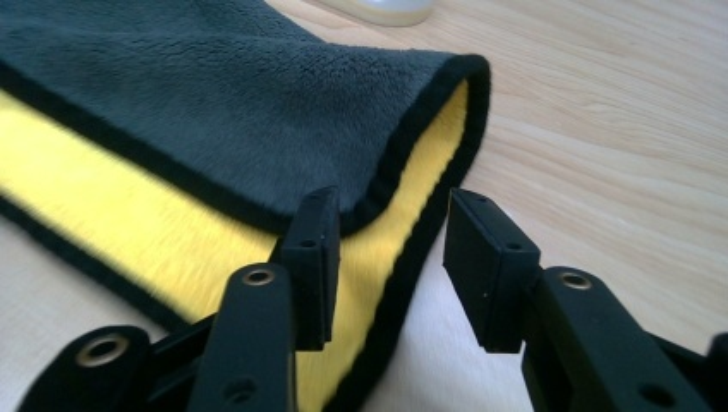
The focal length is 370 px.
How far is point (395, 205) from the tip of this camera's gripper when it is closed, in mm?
37

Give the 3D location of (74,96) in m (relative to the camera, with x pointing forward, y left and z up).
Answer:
(0.158, 0.123, 0.046)

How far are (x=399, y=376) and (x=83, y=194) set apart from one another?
0.131m

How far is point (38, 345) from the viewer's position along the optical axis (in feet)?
0.363

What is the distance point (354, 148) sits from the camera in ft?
0.508

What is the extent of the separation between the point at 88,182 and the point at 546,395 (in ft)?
0.529

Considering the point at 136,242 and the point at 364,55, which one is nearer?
the point at 136,242

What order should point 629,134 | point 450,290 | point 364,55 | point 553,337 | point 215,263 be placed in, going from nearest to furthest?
point 553,337
point 215,263
point 450,290
point 364,55
point 629,134

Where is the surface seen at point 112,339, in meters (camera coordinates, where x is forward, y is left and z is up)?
(0.056, 0.038, -0.020)

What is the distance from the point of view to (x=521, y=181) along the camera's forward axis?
17.4 centimetres

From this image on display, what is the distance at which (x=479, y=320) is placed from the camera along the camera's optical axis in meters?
0.080

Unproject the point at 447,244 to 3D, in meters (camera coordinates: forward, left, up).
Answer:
(0.101, -0.023, -0.011)

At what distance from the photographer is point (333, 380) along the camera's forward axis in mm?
114

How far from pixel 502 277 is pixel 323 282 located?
0.116 feet

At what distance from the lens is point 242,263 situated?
0.118 m

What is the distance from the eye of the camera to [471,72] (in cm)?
16.6

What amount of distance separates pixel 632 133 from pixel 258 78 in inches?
7.96

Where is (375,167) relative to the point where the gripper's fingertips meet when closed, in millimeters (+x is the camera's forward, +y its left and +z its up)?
(38, 4, 22)

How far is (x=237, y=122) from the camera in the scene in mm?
161

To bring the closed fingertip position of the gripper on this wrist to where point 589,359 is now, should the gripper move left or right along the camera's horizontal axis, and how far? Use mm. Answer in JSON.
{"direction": "right", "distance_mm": 21}

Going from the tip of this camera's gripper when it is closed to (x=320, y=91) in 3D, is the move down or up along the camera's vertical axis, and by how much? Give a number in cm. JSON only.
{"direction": "up", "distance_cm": 5.5}

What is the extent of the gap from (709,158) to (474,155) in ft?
0.465

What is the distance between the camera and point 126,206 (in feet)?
0.451

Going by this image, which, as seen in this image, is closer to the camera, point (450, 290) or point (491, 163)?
point (450, 290)

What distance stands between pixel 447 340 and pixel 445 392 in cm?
1.6

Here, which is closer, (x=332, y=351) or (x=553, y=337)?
(x=553, y=337)

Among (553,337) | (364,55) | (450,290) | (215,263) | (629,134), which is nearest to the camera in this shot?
(553,337)
